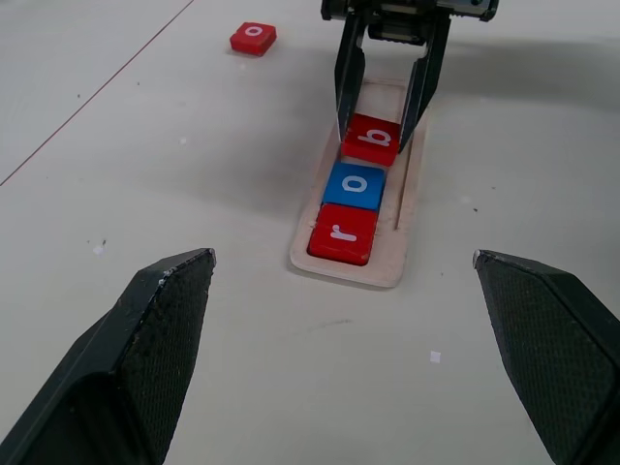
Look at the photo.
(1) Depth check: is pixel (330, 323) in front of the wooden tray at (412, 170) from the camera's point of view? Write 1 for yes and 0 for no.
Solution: 1
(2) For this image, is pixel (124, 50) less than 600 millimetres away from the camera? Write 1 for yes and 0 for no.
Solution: 1
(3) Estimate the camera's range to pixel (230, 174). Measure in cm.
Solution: 22.7 centimetres
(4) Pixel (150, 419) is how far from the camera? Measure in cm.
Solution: 6.5 centimetres
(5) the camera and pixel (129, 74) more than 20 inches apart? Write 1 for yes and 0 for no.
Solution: 0
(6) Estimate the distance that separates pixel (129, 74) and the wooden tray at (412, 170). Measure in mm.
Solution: 230 millimetres
